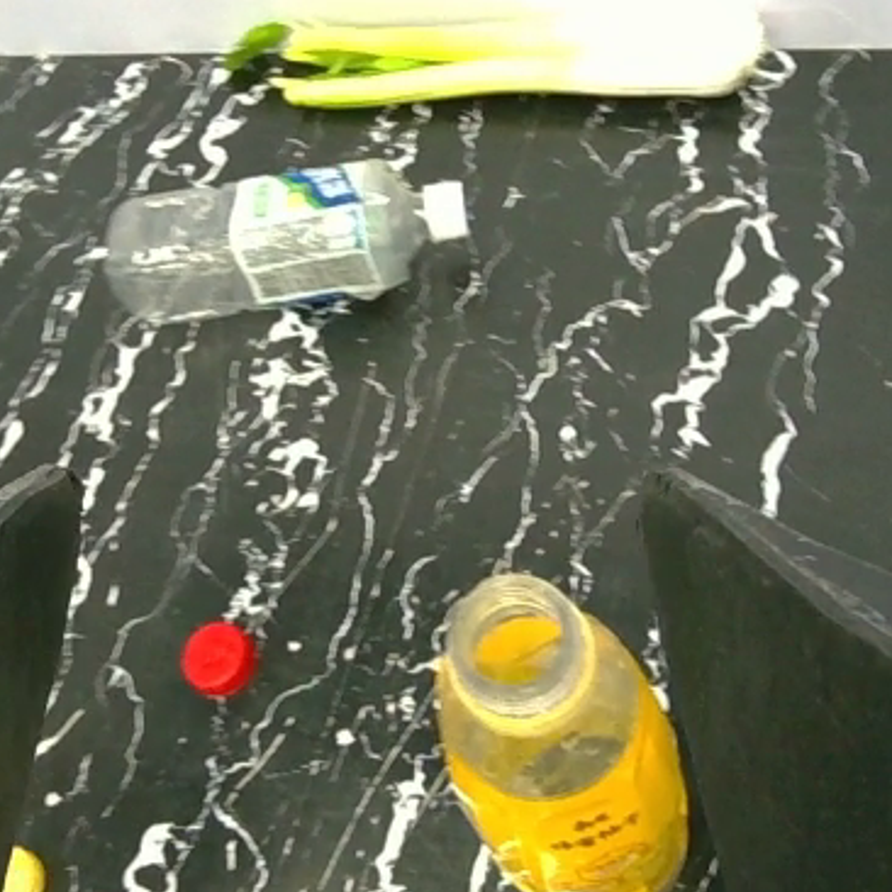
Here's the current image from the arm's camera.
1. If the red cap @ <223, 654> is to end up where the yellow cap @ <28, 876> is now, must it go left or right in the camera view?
Left
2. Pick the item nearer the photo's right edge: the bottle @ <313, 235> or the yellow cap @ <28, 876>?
The bottle
